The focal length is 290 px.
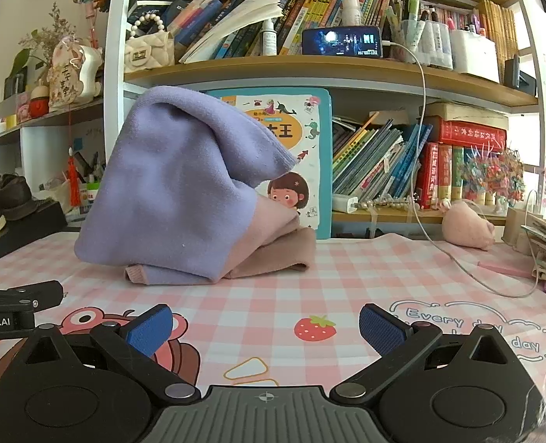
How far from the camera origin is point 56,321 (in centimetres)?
23.2

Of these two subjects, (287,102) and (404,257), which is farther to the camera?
(287,102)

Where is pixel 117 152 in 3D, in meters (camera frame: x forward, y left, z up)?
(0.250, 0.151, 0.070)

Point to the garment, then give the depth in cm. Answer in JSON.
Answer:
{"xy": [185, 196], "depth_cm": 29.6}

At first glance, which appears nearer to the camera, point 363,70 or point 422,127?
point 363,70

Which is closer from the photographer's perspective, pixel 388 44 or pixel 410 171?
pixel 388 44

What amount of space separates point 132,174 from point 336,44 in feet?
1.42

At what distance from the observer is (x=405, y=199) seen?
54.4 cm

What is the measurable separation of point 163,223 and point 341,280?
0.22 meters

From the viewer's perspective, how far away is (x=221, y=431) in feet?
0.14

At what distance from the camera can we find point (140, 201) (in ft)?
0.94

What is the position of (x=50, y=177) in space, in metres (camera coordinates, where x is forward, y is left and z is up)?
(0.720, 0.704, 0.153)

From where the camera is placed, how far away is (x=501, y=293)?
0.907ft

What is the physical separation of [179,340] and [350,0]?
638 mm

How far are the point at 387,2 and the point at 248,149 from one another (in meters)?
0.51

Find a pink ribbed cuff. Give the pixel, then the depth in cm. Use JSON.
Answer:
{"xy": [136, 274], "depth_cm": 31.1}

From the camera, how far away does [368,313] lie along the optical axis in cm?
11.4

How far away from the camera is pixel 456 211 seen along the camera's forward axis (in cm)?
45.2

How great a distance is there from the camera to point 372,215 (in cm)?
51.1
